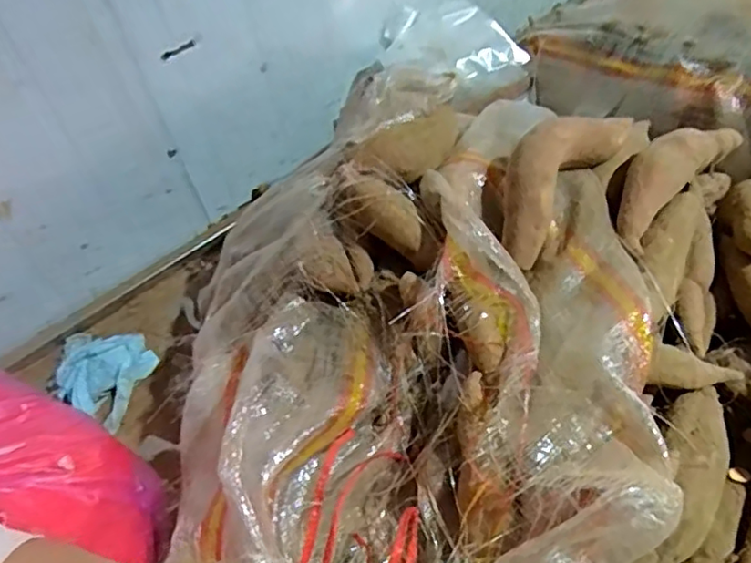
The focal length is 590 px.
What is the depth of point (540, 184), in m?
0.497
